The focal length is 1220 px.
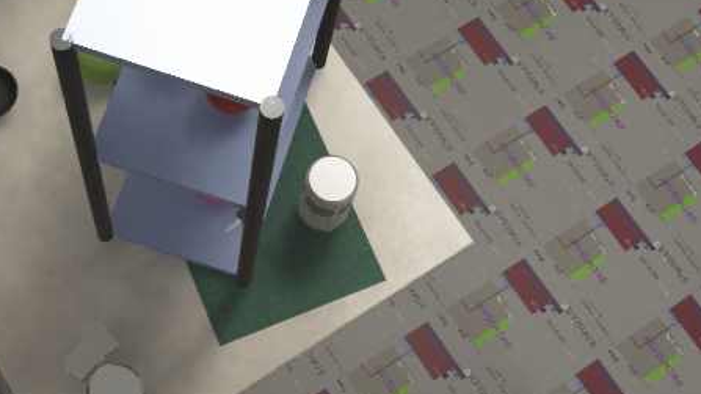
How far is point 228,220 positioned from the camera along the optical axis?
5.195ft

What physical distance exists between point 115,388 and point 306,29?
465 millimetres

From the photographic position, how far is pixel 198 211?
158.2 centimetres

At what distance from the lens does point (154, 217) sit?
1.572 m

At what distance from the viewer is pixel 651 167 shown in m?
2.713

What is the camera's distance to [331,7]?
151.0cm

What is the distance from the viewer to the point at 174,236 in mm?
1568

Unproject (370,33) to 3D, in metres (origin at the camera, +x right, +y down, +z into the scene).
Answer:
(0.045, -0.366, 2.734)

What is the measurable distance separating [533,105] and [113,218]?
138.1 centimetres

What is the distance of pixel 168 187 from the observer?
158.8 cm

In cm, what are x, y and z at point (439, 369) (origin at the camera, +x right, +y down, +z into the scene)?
(18.1, 35.2, 250.9)

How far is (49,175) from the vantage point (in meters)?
1.589

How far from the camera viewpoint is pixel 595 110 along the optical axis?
8.991 feet

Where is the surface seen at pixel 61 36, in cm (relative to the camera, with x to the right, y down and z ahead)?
(-24.7, -13.7, 103.1)
